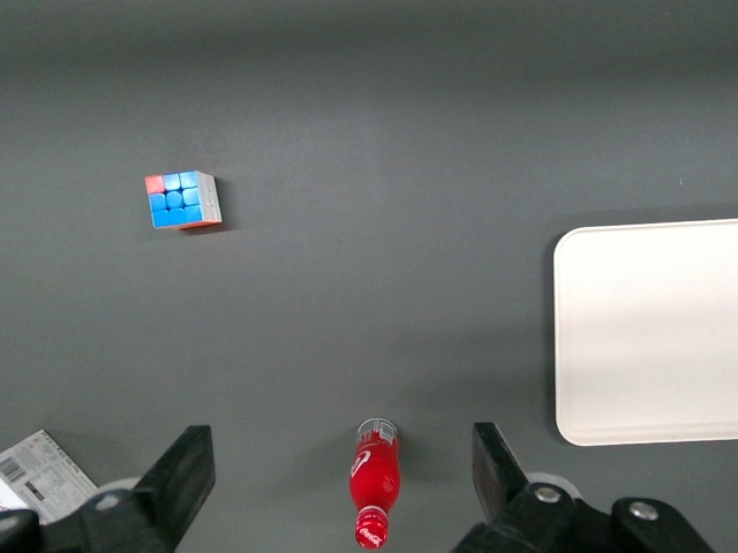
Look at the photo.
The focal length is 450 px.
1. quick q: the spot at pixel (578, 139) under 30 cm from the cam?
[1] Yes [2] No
[2]
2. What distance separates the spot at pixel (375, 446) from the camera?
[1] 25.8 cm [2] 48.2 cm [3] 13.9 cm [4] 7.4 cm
[2]
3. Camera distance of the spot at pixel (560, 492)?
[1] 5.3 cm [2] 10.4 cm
[2]
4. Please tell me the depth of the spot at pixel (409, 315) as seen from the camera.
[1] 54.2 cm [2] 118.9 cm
[1]
